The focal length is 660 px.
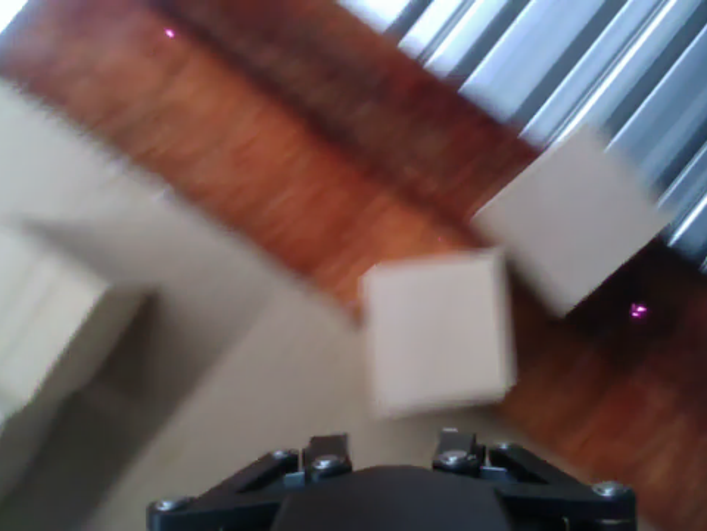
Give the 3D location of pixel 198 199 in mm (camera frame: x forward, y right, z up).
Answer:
(346, -79, 33)

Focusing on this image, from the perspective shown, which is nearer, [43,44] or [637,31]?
[637,31]

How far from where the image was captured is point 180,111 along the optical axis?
34.6 centimetres

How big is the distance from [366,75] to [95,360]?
19.7 cm

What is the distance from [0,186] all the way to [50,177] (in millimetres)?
25

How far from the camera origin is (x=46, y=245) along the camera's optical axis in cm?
34.8

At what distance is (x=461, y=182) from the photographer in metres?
0.34

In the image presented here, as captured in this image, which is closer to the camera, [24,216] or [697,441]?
[697,441]

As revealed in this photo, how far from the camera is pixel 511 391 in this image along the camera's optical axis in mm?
335

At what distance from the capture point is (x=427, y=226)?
0.34 m

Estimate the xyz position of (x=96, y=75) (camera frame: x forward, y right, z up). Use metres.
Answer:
(0.349, -0.130, 0.096)

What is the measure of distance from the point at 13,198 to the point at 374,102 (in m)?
0.19

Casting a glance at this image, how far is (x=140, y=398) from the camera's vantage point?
345 mm

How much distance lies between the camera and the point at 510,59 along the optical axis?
1.098 feet

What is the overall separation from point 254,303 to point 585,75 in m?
0.20

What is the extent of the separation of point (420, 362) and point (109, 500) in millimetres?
180

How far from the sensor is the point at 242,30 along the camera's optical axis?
343 mm

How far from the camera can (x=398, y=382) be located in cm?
27.8

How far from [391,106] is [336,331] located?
0.12 metres

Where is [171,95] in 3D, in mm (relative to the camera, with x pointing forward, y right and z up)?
(346, -92, 86)
